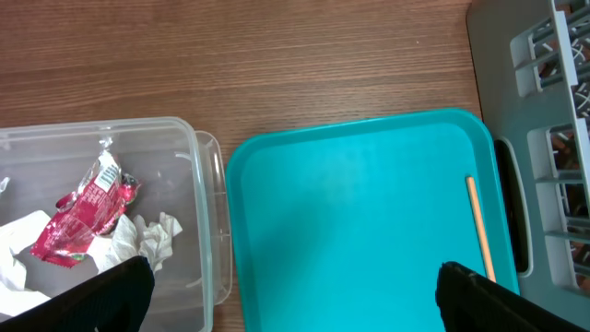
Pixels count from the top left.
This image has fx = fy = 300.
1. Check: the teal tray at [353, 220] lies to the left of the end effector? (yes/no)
no
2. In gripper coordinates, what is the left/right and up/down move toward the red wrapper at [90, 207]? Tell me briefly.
Move 205 mm to the left and 96 mm down.
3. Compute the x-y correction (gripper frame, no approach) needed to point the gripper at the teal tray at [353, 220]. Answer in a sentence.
The gripper should go 66 mm to the right and 133 mm down.
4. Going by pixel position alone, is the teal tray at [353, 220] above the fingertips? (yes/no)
Yes.
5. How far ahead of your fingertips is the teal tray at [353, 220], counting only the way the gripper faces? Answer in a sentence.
The fingertips would draw even with the teal tray at [353, 220] after a forward move of 208 mm.
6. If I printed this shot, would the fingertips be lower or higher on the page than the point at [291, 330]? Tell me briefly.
The fingertips are higher in the shot.
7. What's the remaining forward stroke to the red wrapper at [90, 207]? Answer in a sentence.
The red wrapper at [90, 207] lies ahead of the gripper tips, along the gripper axis, by 178 mm.
